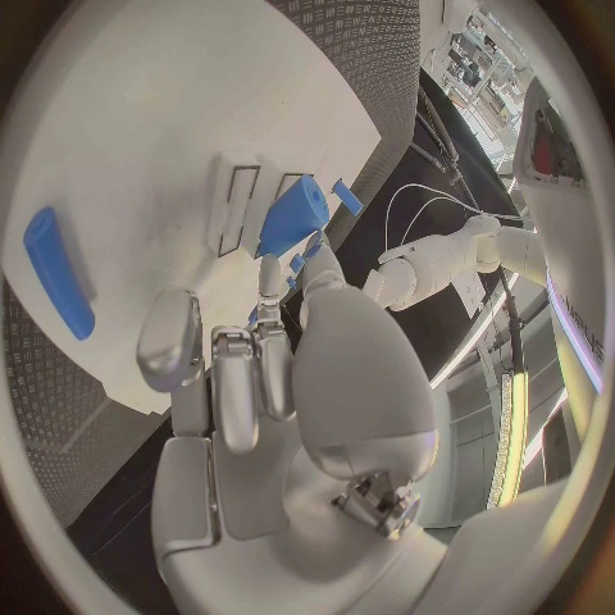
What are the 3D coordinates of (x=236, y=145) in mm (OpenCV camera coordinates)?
(-35, -69, 73)

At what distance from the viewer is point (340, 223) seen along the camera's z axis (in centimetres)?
43.9

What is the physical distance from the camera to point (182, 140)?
0.162ft

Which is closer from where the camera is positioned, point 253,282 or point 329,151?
point 329,151

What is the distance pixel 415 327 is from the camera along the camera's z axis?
3.123ft

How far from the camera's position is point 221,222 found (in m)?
0.09

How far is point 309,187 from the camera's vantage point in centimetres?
10.7

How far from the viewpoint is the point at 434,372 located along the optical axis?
37.29 inches

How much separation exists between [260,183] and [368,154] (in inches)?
9.36

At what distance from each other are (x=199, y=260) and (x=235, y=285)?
7.7cm

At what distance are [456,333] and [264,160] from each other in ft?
4.38

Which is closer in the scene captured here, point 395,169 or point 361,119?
point 361,119

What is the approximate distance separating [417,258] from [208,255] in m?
0.38

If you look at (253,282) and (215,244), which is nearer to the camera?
(215,244)

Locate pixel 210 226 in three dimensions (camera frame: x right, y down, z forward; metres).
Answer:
(-0.058, -0.041, 0.097)

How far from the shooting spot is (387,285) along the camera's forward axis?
0.31 meters

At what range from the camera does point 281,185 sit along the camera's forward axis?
101mm
